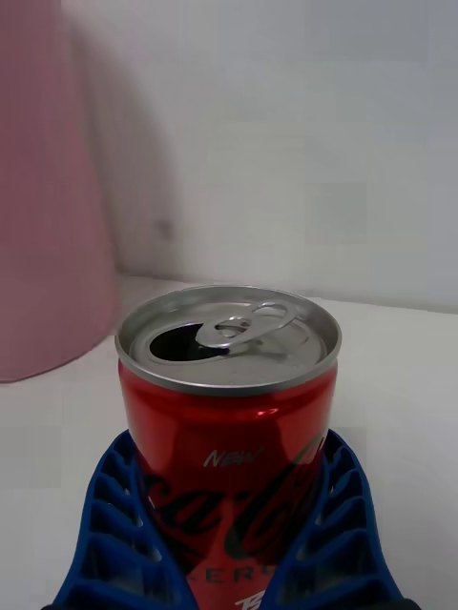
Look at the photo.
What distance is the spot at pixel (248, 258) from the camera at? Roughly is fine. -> 321 millimetres.
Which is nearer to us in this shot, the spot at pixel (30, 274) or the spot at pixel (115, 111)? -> The spot at pixel (30, 274).
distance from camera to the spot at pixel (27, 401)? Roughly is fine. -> 230 millimetres.
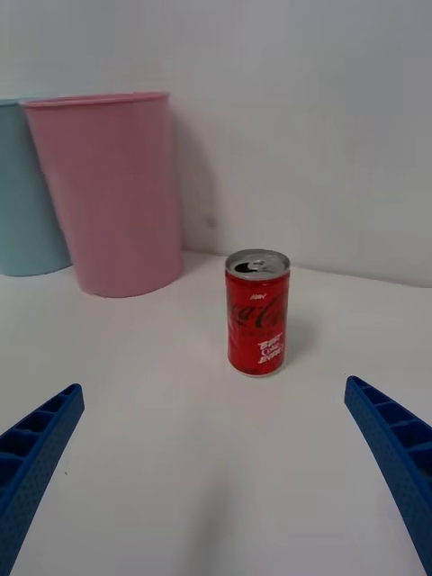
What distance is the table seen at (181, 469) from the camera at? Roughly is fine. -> 242 millimetres.
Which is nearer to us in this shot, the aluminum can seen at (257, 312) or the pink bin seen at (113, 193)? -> The aluminum can.
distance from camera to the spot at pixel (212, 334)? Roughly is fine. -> 369 millimetres.
